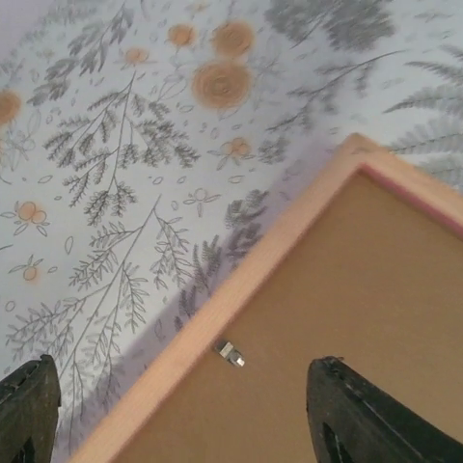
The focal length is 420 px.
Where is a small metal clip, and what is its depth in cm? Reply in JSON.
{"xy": [224, 347], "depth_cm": 21.8}
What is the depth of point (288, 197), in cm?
25.5
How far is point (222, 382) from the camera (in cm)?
21.2
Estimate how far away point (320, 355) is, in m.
0.21
